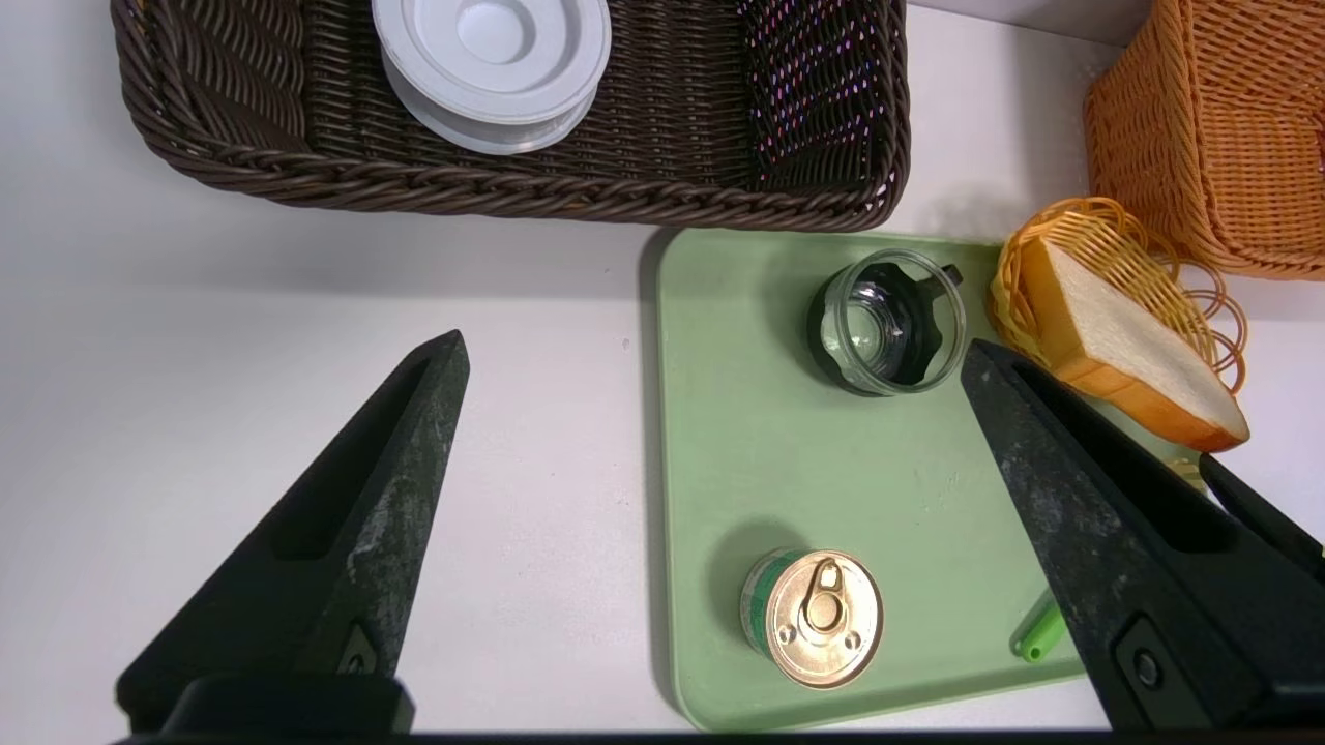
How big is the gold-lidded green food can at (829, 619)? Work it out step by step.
Actual size ~ 7.1 cm
Endpoints: (742, 616), (882, 622)
Apparent size = sqrt((882 - 742)**2 + (622 - 616)**2) = 140 px
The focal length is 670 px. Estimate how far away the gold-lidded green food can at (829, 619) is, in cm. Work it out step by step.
Depth = focal length * actual size / apparent size = 670 * 7.1 / 140 = 34.0 cm
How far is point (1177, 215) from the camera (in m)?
0.39
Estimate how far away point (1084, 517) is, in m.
0.09
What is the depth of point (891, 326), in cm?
38.0
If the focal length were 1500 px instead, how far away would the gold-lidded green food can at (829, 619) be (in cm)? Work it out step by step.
Depth = focal length * actual size / apparent size = 1500 * 7.1 / 140 = 76.1 cm
